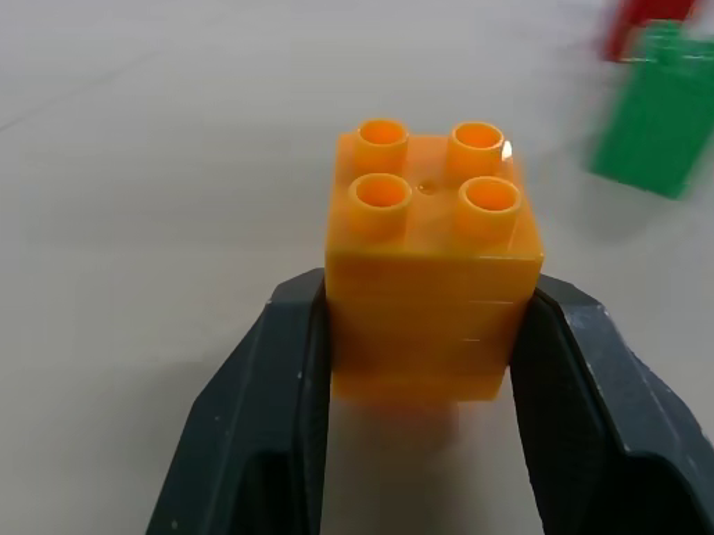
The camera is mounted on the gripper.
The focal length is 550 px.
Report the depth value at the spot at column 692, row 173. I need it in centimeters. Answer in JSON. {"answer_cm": 16.0}
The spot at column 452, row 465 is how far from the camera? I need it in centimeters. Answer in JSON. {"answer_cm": 9.6}
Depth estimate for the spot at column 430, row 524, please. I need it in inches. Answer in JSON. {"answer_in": 3.4}
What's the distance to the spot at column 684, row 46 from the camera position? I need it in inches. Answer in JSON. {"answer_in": 6.1}
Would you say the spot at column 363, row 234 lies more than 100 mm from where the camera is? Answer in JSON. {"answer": false}
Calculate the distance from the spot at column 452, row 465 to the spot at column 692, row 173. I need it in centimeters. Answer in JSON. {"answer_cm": 12.4}
